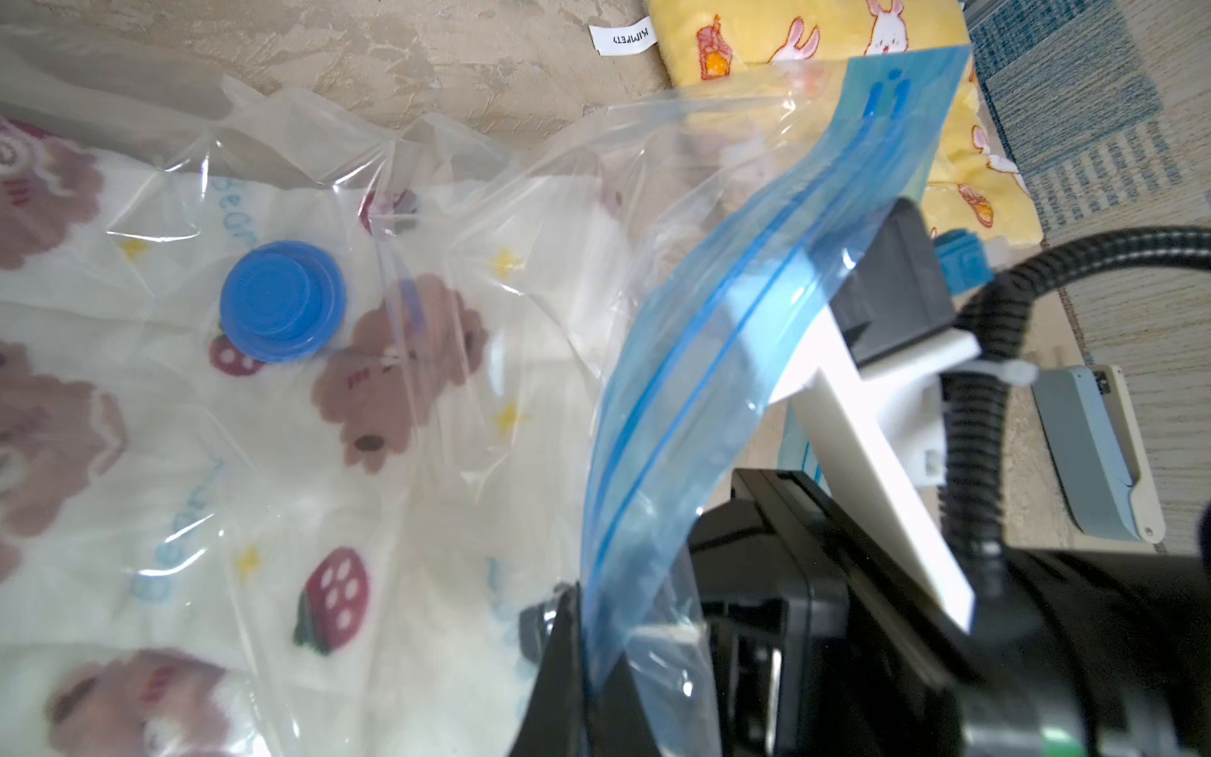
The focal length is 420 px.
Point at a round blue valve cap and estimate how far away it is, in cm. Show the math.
Pixel: (284, 287)
Edges: (283, 241), (283, 361)
Span in the image = 361 − 241 = 120 px
Real span ≈ 5.5 cm
Distance = focal length × real span / span in the image = 420 × 5.5 / 120 = 19.2 cm
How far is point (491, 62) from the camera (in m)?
0.29
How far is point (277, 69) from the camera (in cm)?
24.6
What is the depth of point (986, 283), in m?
0.09
